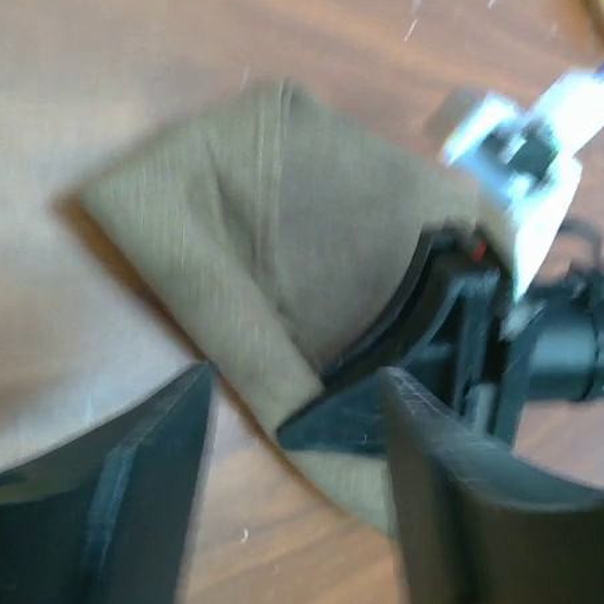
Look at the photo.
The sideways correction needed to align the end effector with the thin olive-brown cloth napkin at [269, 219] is 1.8 centimetres left.
